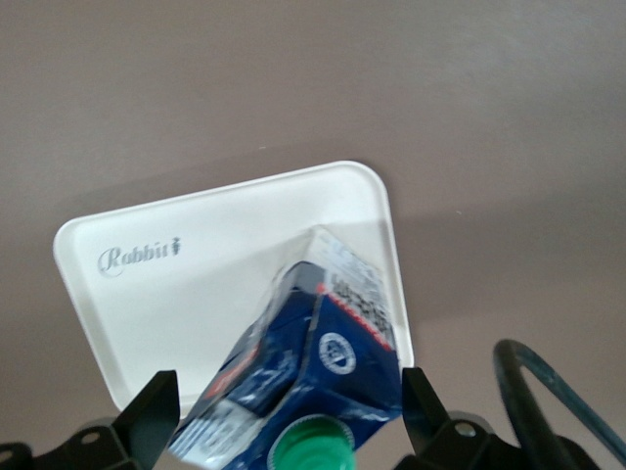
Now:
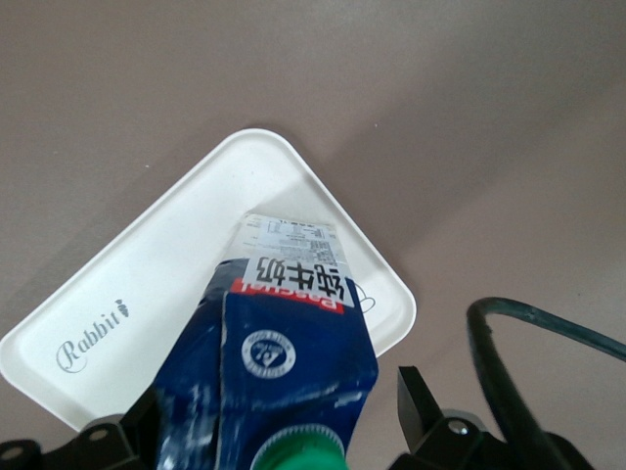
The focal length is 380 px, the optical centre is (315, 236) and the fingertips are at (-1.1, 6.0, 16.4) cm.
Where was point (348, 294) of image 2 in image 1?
[391, 338]
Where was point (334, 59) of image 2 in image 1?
[454, 144]
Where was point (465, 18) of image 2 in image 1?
[574, 165]
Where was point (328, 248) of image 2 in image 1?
[377, 290]
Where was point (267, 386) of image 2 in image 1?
[329, 376]
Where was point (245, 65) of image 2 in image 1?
[383, 112]
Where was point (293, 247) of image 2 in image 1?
[353, 276]
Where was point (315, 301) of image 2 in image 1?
[371, 331]
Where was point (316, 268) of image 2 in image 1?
[371, 304]
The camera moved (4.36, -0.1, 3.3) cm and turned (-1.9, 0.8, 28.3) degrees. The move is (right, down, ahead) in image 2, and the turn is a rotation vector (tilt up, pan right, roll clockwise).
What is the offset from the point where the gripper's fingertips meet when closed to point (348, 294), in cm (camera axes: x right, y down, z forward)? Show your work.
In image 1: (391, 338)
Lens distortion: small
Without the rotation = (391, 338) rotated by (1.9, -0.8, -28.3) degrees = (421, 278)
Shift in x = 421 − 348 = 73 px
Pixels from centre = 421 − 315 = 106 px
Depth = (focal length × move right − pixels from centre × move ahead) ÷ shift = (380 × 4.36 − 106 × 3.3) ÷ 73 = (1656.8 − 349.8) ÷ 73 = 1307 ÷ 73 = 17.9 cm
Right of the camera = (x − centre x) × depth ÷ focal length = (348 − 315) × 17.9 ÷ 380 = 1.6 cm
Down from the camera = (y − centre y) × depth ÷ focal length = (294 − 236) × 17.9 ÷ 380 = 2.7 cm
From the fingertips = (right, down, depth) − fingertips = (1.6, 2.7, 17.9) − (-1.1, 6.0, 16.4) = (2.7, -3.3, 1.5) cm
Between the fingers? no
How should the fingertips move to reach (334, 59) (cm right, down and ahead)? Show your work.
In image 1: (454, 144)
Lens distortion: small
Without the rotation = (454, 144) rotated by (1.9, -0.8, -28.3) degrees = (386, 77)
Shift in x = 386 − 334 = 52 px
Pixels from centre = 386 − 315 = 71 px
Depth = (focal length × move right − pixels from centre × move ahead) ÷ shift = (380 × 4.36 − 71 × 3.3) ÷ 52 = (1656.8 − 234.3) ÷ 52 = 1422.5 ÷ 52 = 27.4 cm
Right of the camera = (x − centre x) × depth ÷ focal length = (334 − 315) × 27.4 ÷ 380 = 1.4 cm
Down from the camera = (y − centre y) × depth ÷ focal length = (59 − 236) × 27.4 ÷ 380 = -12.8 cm
From the fingertips = (right, down, depth) − fingertips = (1.4, -12.8, 27.4) − (-1.1, 6.0, 16.4) = (2.5, -18.8, 11.0) cm
Between the fingers? no
